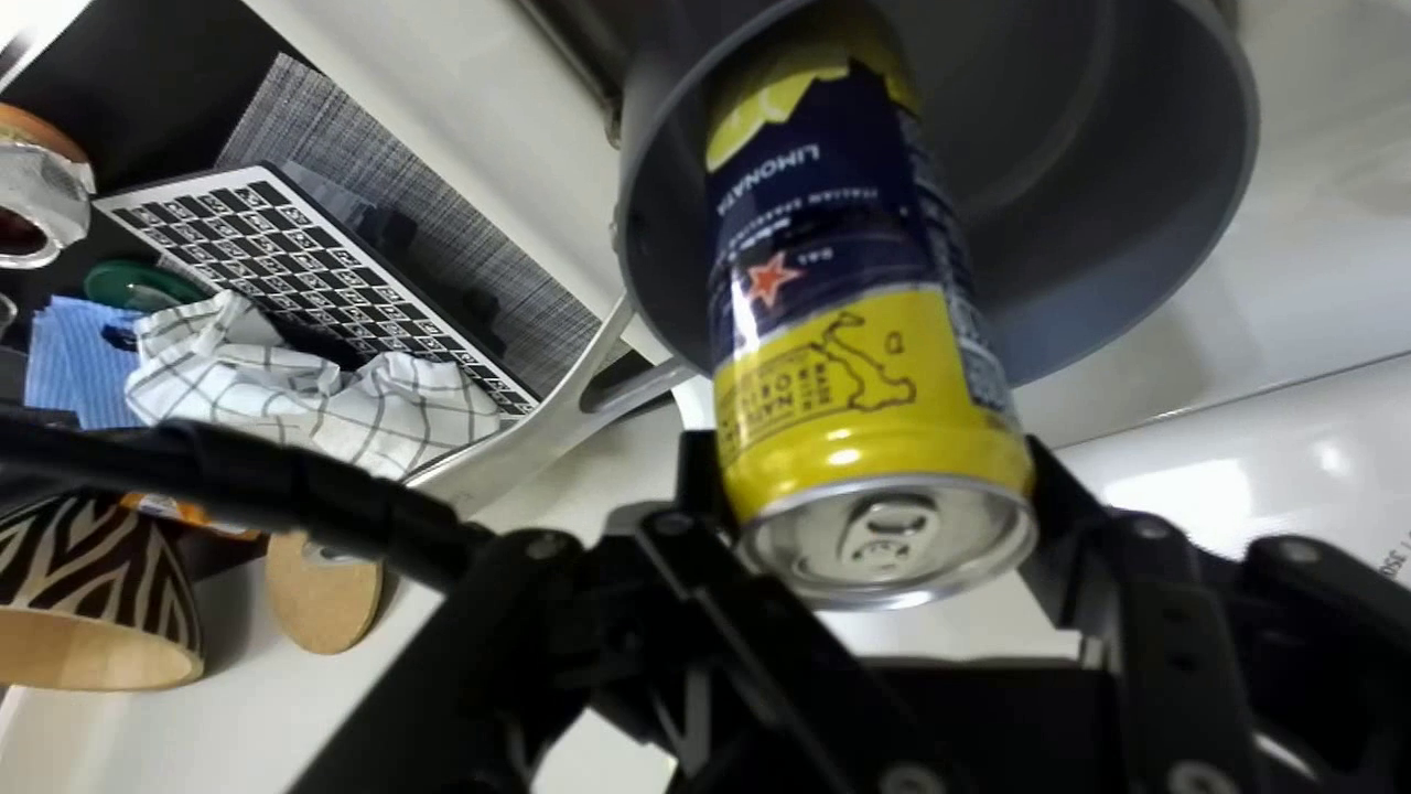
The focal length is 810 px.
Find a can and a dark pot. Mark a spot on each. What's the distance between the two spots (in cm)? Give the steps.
Can: at (827, 253), depth ≈ 15.2 cm
Dark pot: at (1091, 222), depth ≈ 26.4 cm
Gap in the image plane ≈ 10.7 cm
Depth gap = 26.4 − 15.2 = 11.2 cm
Distance = √(gap in the image plane² + depth gap²) = √(10.7² + 11.2²) = 15.5 cm
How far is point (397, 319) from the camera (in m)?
0.621
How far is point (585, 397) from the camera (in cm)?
27.5
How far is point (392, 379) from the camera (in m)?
0.681
